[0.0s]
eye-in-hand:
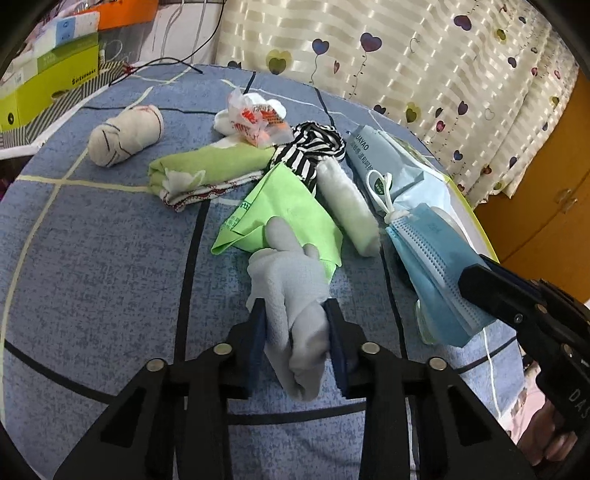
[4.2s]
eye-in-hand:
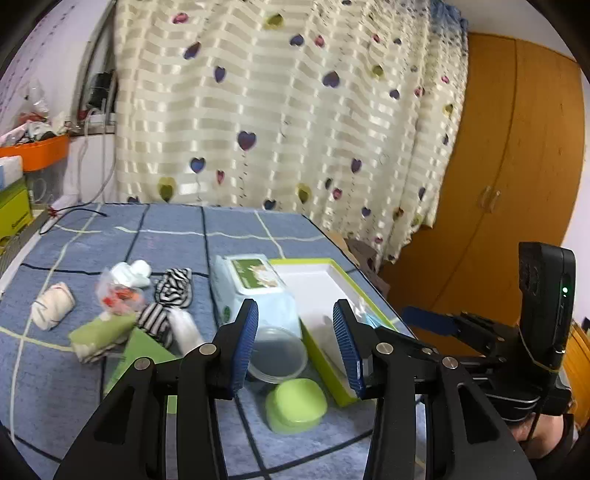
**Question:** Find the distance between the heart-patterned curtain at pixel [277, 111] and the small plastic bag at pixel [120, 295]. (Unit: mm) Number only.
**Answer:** 627

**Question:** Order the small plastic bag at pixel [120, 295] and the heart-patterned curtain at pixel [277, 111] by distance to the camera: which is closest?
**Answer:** small plastic bag

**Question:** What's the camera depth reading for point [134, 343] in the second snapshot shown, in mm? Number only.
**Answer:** 196

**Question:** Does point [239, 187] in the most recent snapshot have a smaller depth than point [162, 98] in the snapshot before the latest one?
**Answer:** no

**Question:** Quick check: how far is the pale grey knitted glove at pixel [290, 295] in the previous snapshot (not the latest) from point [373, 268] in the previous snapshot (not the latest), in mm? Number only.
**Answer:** 113

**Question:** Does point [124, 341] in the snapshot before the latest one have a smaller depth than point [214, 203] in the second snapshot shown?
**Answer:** yes

